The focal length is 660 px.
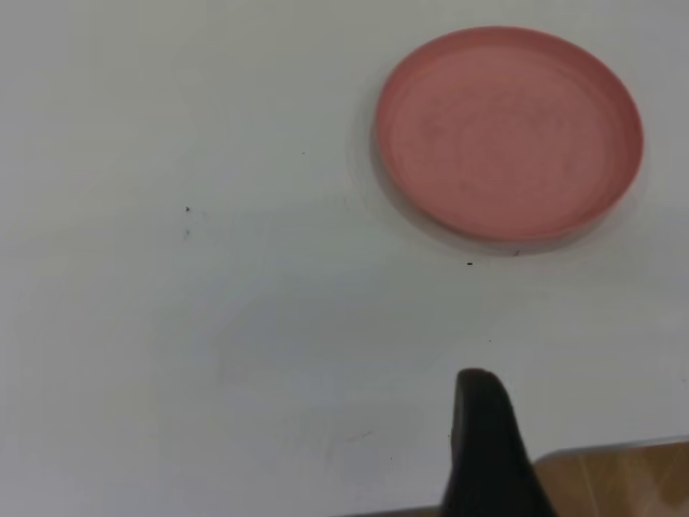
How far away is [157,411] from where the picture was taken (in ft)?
1.41

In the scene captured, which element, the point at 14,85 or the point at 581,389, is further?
the point at 14,85

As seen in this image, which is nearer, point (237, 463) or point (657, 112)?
point (237, 463)

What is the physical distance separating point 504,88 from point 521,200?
10.7 cm

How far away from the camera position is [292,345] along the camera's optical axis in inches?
17.65

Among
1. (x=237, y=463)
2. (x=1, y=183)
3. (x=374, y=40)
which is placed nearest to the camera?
(x=237, y=463)

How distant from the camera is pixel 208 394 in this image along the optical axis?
1.424 feet

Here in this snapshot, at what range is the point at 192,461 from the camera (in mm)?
416

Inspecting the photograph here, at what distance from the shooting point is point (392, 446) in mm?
418

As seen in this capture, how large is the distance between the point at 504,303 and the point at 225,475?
0.712 feet

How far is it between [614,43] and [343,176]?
0.862ft

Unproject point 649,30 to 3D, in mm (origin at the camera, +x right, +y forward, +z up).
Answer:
(255, 570, 202)

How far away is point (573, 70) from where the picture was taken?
21.26 inches

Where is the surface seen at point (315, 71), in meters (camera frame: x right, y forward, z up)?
(-0.030, 0.556, 0.164)

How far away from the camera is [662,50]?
56.0cm

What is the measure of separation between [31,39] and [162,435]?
1.232 ft

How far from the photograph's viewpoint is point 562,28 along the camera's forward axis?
0.57 m

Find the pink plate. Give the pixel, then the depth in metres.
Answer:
[509,131], 0.524 metres
